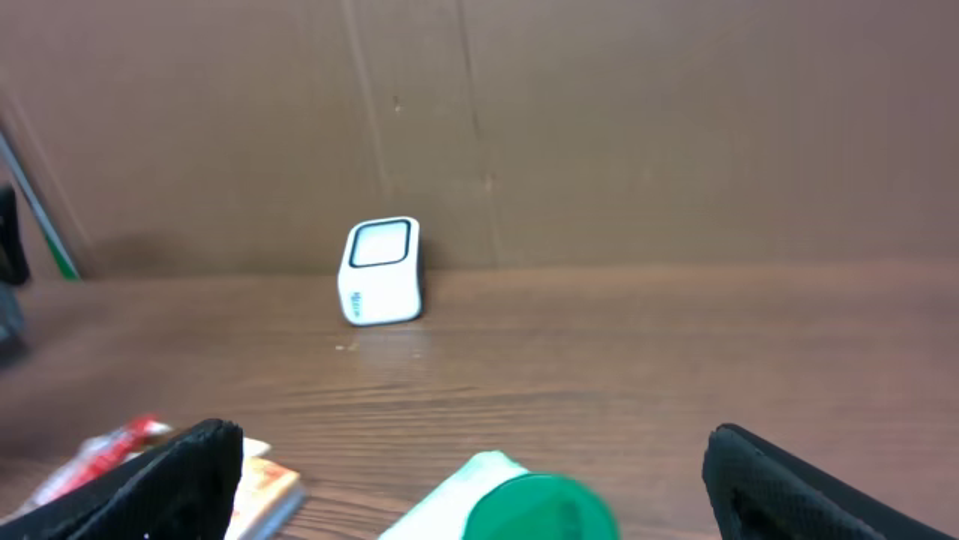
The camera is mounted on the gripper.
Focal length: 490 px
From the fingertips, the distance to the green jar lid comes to 136 mm.
